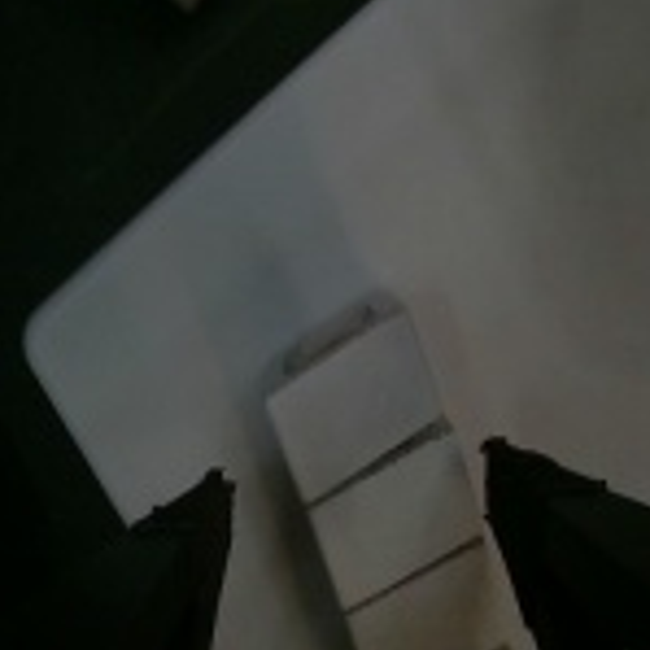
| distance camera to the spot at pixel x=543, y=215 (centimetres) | 18 |
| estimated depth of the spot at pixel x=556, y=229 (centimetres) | 18 |
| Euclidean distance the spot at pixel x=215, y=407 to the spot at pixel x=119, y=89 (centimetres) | 7 |
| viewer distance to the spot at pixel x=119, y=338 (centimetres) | 18 |
